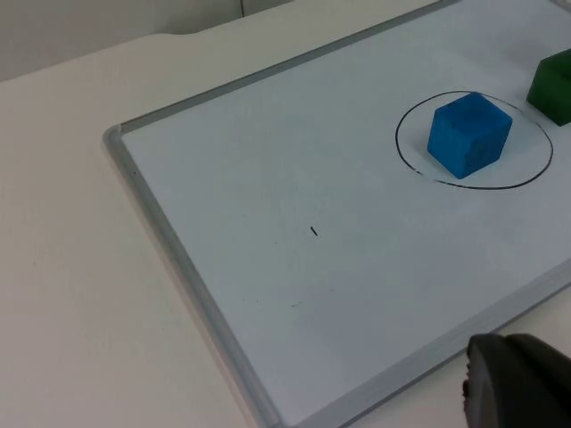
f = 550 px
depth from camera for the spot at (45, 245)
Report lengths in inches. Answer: That's 19.4 in.
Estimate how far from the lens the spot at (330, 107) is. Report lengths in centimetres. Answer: The spot at (330, 107) sits about 59.5 cm away.
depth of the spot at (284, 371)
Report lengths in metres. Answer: I'd estimate 0.401 m.
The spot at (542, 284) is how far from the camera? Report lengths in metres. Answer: Roughly 0.436 m from the viewpoint.
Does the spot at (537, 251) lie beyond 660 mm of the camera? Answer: No
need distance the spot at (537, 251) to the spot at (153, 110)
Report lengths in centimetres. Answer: Roughly 41.9 cm in a straight line.
